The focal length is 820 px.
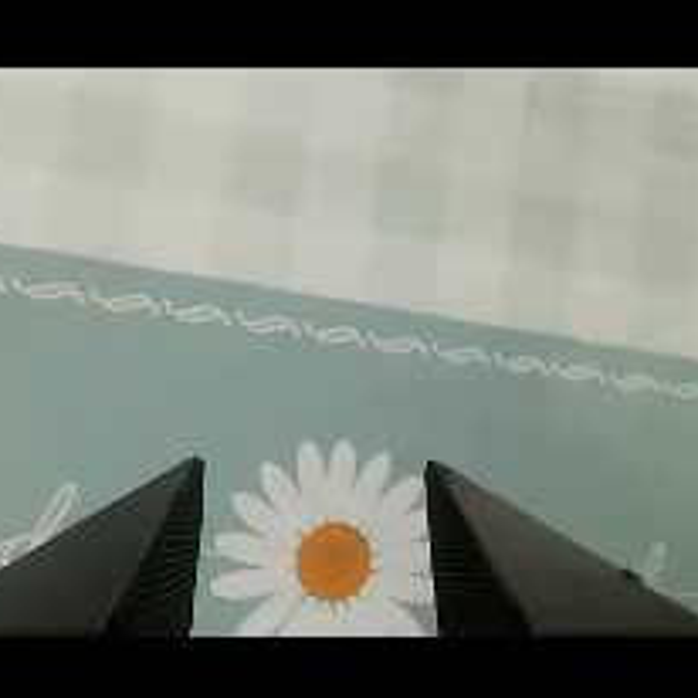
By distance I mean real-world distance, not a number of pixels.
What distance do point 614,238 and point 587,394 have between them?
0.09 meters

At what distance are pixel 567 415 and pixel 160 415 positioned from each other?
8.46 inches

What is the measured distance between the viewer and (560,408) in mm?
441

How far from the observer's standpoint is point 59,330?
37.7cm

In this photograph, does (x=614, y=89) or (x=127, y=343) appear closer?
(x=127, y=343)

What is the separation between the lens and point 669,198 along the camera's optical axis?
1.554 feet

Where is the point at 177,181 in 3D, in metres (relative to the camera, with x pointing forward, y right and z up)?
(0.400, -0.084, 0.082)

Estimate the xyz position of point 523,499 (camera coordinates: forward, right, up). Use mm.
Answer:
(429, 92, -80)

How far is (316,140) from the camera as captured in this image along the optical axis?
42.1 centimetres

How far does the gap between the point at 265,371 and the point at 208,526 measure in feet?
0.26

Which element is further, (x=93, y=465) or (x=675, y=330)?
(x=675, y=330)

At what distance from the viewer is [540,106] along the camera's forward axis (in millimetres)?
458

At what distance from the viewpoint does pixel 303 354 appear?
407 mm

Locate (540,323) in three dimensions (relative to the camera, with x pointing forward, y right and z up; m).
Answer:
(0.443, 0.103, 0.014)

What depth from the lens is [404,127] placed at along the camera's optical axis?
43.5 cm

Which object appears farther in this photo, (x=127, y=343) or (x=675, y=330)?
(x=675, y=330)

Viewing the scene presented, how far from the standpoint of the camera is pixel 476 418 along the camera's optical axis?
427mm

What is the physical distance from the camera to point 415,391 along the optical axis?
1.378ft

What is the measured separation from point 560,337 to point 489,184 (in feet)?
0.30
